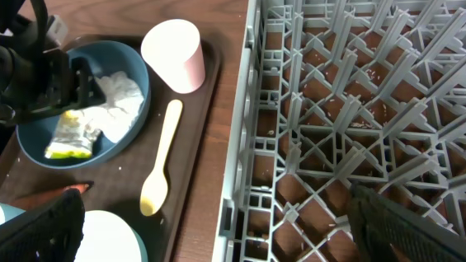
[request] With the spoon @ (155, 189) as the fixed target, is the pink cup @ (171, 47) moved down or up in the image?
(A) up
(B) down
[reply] B
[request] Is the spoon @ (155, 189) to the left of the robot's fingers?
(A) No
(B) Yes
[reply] B
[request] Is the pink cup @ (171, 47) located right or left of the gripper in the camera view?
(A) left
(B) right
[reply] A
